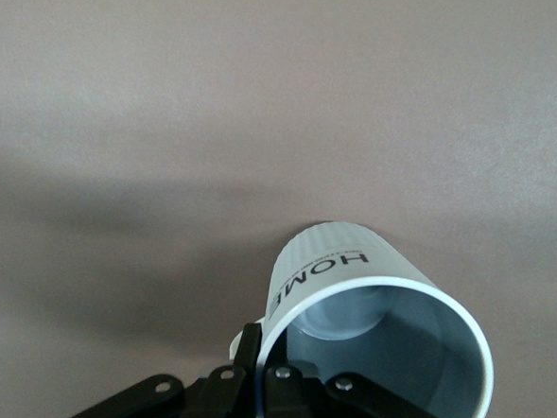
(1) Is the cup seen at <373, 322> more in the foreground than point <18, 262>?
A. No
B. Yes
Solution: B
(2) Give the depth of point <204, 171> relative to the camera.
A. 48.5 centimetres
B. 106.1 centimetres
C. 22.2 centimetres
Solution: C
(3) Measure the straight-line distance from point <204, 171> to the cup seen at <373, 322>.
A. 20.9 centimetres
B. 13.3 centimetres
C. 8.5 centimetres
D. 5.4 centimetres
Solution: B
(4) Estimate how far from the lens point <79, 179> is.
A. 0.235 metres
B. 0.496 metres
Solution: A
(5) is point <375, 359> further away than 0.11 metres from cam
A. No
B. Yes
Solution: B
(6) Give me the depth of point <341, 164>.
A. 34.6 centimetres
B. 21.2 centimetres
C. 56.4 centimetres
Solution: B
